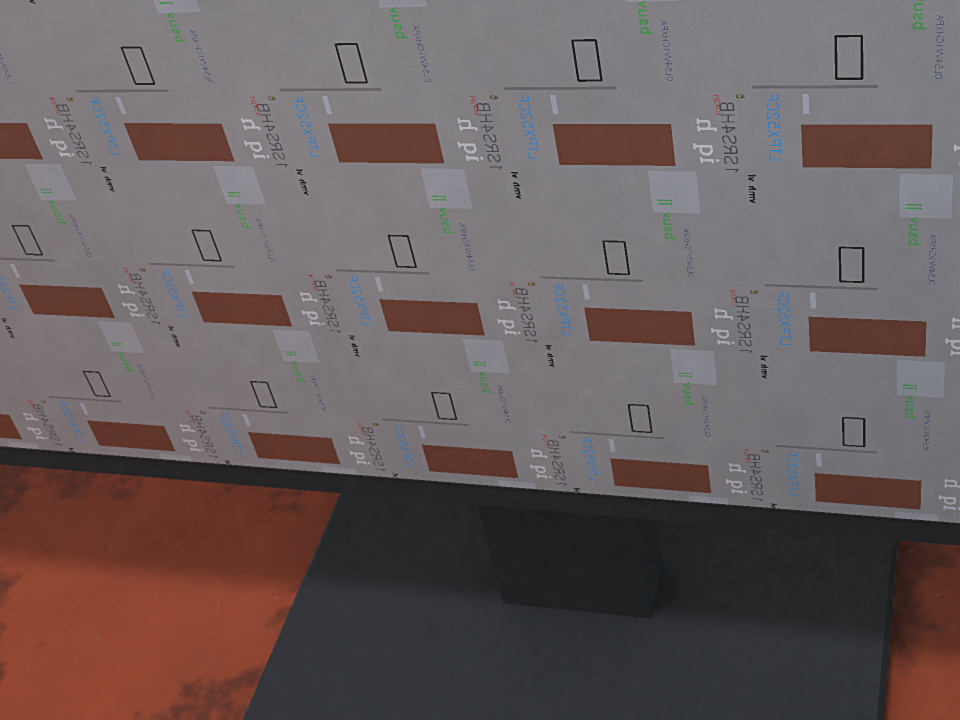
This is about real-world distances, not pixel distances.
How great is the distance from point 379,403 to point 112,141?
0.12m

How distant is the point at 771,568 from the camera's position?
1.766ft

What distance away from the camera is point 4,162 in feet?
1.45

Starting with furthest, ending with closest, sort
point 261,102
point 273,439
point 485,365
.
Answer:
point 273,439 → point 485,365 → point 261,102

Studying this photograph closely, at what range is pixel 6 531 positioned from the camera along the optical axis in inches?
25.08

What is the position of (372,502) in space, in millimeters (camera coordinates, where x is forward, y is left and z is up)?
(597, 43, -57)

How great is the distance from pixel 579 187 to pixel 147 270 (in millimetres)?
146

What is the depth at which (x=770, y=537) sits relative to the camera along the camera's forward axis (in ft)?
1.80

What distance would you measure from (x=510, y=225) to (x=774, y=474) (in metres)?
0.12

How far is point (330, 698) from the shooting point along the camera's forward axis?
0.53 meters

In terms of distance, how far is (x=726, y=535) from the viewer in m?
0.55

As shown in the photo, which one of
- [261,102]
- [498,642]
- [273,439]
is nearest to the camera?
[261,102]

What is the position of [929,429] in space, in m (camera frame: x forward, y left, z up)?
(0.419, -0.127, -0.020)

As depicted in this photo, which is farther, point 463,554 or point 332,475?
point 463,554

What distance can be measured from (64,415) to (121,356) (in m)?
0.05

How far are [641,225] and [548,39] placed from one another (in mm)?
60

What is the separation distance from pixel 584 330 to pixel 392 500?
0.632 ft

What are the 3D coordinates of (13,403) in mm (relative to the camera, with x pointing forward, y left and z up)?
(524, 164, -15)

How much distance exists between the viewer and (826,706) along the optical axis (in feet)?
1.62

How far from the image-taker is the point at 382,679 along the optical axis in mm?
533

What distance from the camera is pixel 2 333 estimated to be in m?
0.50

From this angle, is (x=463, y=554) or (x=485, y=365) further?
(x=463, y=554)

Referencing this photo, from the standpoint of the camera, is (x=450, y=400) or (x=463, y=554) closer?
(x=450, y=400)
